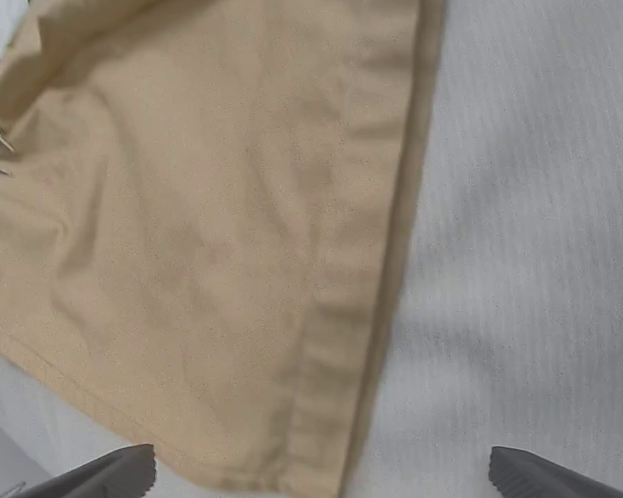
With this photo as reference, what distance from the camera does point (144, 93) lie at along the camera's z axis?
18.7cm

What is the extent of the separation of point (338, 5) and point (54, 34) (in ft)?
0.715

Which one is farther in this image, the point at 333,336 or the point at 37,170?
the point at 37,170

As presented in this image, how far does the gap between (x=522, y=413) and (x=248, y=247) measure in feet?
0.351

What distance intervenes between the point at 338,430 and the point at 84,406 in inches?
7.36

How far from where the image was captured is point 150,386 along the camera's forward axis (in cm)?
16.4

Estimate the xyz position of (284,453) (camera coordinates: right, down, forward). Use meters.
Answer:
(-0.010, 0.075, 0.121)

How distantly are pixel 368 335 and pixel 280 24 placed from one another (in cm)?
12.8

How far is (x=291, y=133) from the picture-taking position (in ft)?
0.427

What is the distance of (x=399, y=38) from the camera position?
0.110 meters

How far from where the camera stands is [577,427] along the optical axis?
7.5 centimetres

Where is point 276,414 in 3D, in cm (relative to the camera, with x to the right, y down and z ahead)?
(-1.3, 6.0, 12.3)

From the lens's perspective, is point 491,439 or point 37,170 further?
point 37,170

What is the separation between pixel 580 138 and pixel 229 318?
0.433 ft

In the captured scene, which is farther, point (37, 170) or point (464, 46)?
point (37, 170)

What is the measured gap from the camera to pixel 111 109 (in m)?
0.205

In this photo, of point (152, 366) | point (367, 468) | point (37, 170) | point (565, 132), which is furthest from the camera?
point (37, 170)

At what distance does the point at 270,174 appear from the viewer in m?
0.134

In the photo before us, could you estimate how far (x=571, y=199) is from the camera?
0.082 metres

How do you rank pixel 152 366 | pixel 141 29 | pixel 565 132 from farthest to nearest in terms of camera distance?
1. pixel 141 29
2. pixel 152 366
3. pixel 565 132

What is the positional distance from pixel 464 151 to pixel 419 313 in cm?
4.9

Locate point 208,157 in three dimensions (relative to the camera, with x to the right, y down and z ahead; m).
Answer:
(-0.045, -0.040, 0.153)

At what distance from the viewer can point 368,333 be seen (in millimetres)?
107
